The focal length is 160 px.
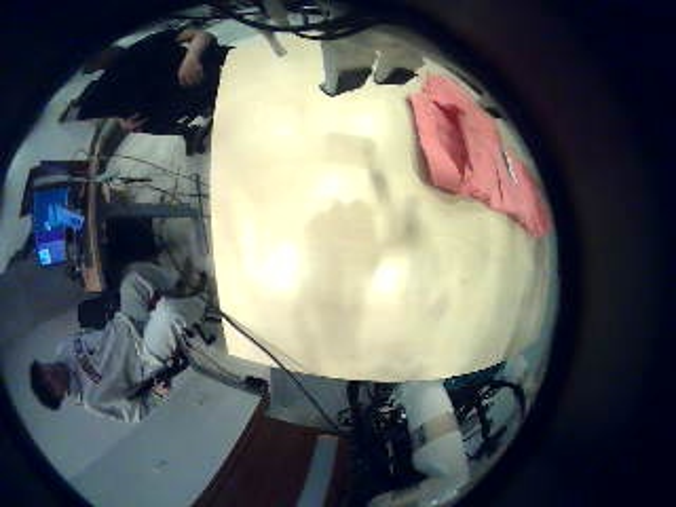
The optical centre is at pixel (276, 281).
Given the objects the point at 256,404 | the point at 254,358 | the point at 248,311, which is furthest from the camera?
the point at 256,404

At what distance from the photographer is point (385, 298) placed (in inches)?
7.28

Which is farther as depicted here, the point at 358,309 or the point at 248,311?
the point at 248,311

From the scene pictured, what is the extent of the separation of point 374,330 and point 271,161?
280mm

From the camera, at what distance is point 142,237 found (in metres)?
1.31

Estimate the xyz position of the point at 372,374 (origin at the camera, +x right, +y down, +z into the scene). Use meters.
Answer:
(0.164, 0.160, 0.218)

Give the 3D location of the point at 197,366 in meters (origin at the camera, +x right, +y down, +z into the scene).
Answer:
(-0.979, 1.063, 1.689)

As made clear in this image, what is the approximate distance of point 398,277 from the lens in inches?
6.79

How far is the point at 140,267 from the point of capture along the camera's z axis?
732mm

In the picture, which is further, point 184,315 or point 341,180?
point 184,315

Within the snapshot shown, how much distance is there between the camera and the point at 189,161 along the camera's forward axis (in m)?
1.06

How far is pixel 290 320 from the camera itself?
240mm

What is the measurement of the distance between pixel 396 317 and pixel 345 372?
12.7 centimetres

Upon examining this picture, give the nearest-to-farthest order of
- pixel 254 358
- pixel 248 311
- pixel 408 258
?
1. pixel 408 258
2. pixel 248 311
3. pixel 254 358

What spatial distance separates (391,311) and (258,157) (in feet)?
0.94

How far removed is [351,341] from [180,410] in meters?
1.79

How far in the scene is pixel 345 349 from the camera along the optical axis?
0.731 feet

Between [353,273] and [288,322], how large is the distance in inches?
4.76

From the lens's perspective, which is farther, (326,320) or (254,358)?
(254,358)

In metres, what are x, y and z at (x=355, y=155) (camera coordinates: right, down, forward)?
(0.099, -0.156, 0.149)

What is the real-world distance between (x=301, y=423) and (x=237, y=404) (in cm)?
62.7

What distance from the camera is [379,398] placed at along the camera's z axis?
0.29 m

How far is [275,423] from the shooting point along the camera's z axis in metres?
1.07
